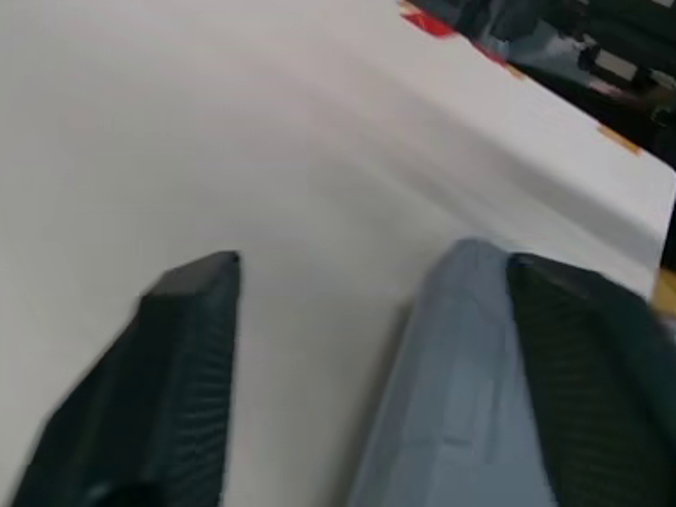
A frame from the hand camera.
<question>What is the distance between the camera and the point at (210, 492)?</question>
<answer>78 mm</answer>
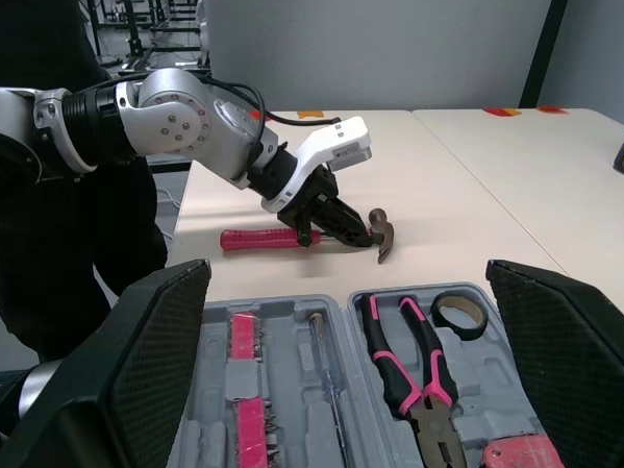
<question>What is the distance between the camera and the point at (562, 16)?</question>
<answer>824 mm</answer>
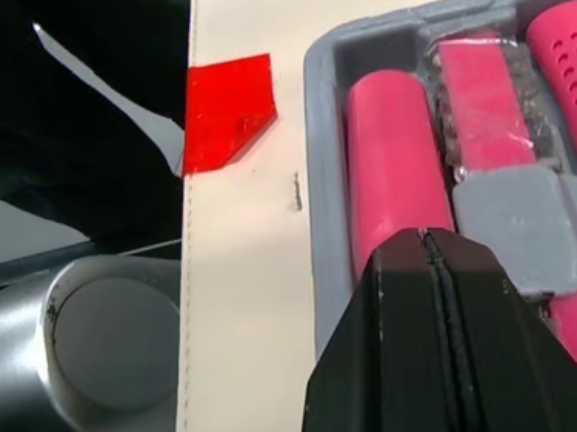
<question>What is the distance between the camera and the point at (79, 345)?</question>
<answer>242 mm</answer>
